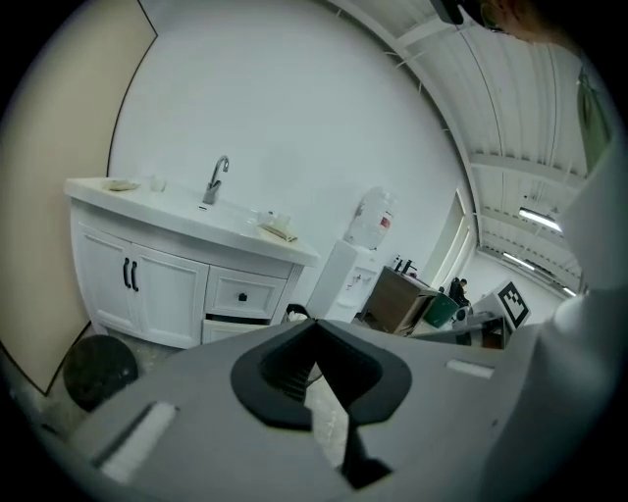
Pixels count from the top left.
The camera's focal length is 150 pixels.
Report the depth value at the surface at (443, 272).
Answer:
319.6cm
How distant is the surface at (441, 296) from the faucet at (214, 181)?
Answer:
377.8cm
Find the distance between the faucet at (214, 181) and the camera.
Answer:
64.8cm
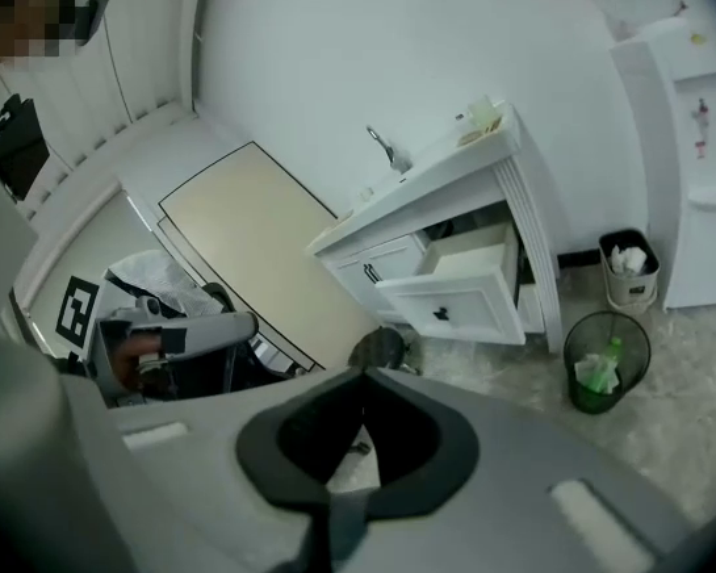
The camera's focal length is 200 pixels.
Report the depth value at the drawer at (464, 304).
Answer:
34.9cm
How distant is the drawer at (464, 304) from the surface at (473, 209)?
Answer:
22.6cm
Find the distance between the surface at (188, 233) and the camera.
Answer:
109.1cm
